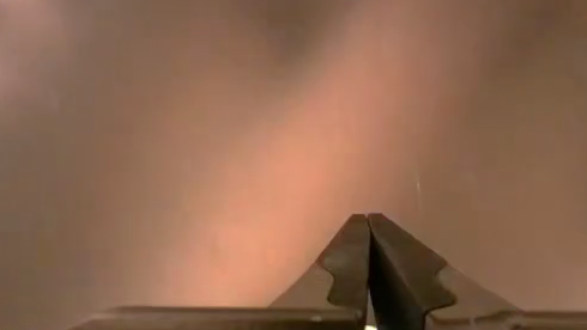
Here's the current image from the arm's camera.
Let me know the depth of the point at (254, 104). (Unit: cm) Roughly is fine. 24 centimeters.
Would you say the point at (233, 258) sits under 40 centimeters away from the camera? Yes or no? Yes.
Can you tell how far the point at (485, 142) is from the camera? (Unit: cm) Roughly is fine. 22 centimeters.
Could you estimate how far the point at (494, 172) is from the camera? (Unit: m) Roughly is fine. 0.21 meters.
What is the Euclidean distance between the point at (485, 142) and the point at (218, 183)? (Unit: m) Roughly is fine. 0.16 meters.
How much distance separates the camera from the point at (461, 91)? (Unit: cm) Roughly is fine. 23 centimeters.
